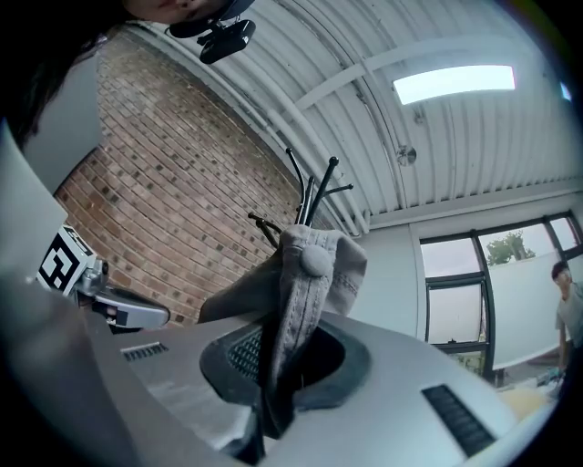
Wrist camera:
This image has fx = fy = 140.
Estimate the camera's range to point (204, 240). 28.8 inches
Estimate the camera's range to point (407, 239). 62.7 inches
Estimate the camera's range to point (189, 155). 27.1 inches
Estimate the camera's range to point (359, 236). 79.6 inches
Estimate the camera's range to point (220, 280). 30.4 inches
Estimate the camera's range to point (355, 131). 46.8 inches
